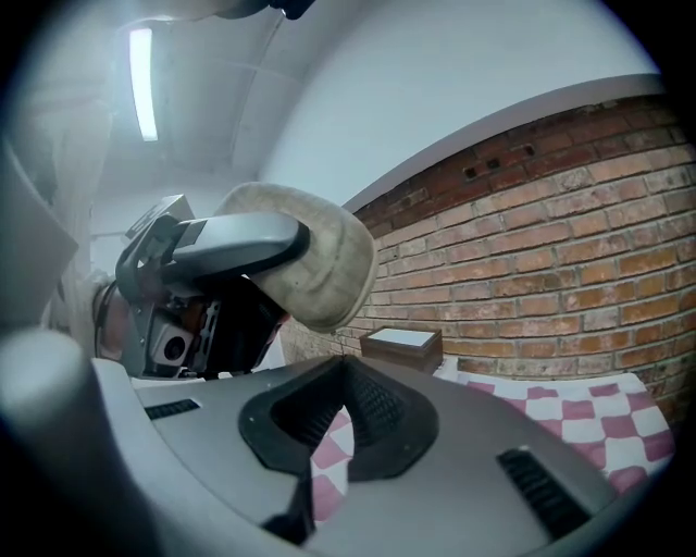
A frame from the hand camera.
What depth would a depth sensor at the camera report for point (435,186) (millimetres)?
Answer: 477
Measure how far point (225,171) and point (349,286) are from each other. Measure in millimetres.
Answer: 2889
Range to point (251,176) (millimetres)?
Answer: 2016
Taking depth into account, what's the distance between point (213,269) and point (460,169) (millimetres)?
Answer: 632
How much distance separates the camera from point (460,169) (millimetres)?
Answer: 404
